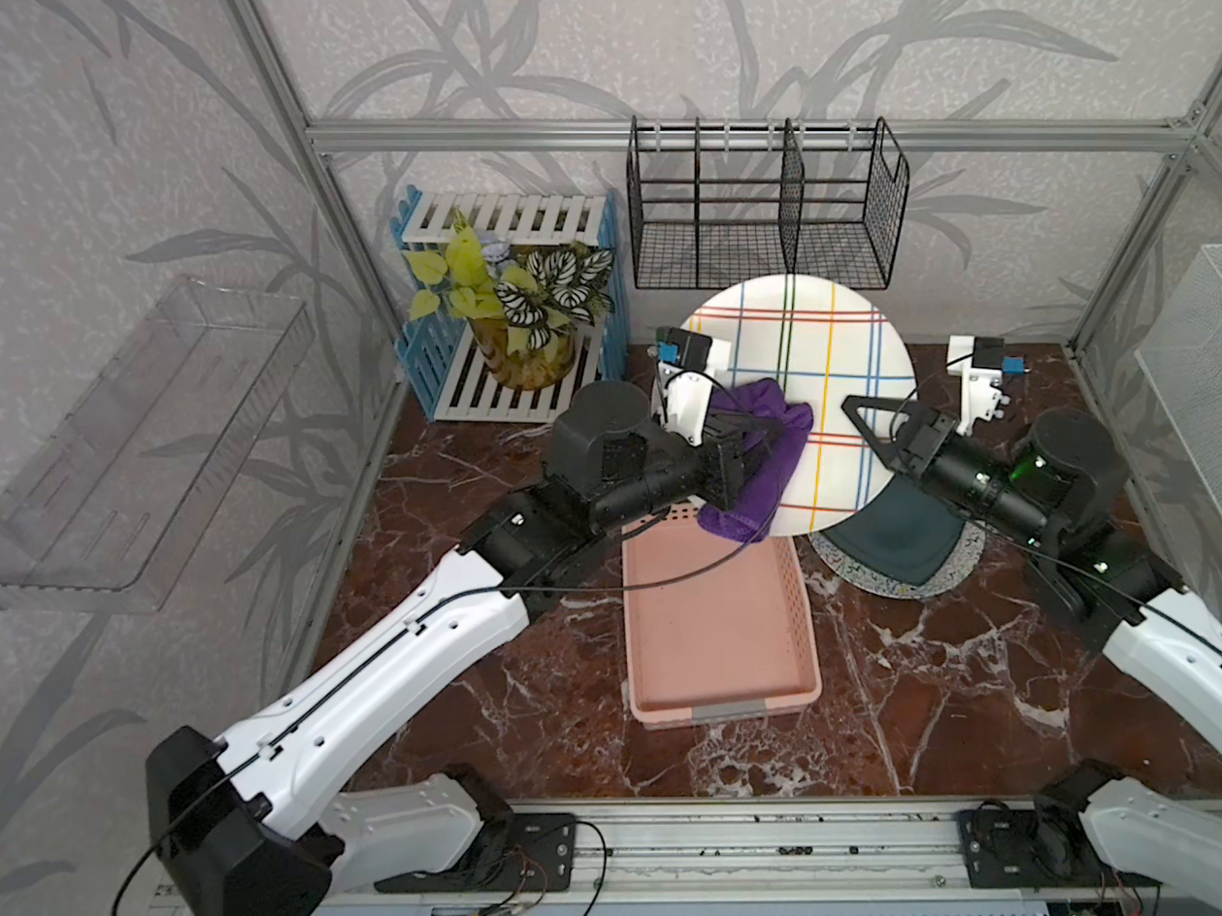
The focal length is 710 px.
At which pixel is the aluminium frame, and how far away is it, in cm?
(760, 133), 93.8 cm
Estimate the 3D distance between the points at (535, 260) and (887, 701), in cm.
70.4
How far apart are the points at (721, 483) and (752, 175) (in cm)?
60.6
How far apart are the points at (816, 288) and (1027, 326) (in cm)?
72.6
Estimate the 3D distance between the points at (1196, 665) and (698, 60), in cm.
82.2
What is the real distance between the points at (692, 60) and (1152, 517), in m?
0.925
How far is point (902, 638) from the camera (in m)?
0.904
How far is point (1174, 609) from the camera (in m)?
0.502
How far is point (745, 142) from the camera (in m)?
0.960
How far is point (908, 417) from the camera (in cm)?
62.4
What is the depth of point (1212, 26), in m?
0.876
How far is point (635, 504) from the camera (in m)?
0.565
